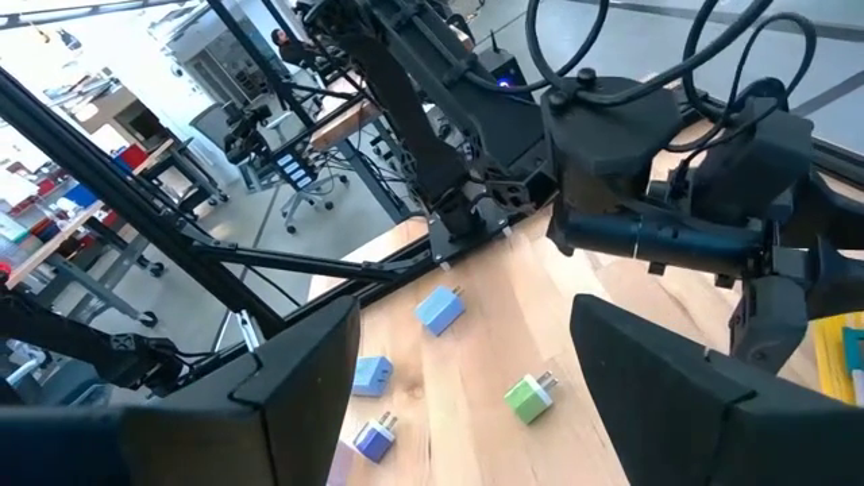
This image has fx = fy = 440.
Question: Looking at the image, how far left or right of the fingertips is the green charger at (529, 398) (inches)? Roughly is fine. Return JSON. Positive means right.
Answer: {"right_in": 3}

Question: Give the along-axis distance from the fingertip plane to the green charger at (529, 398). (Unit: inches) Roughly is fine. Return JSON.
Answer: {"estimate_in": 9}

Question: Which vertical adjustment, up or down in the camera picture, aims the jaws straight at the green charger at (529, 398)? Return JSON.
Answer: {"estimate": "down"}

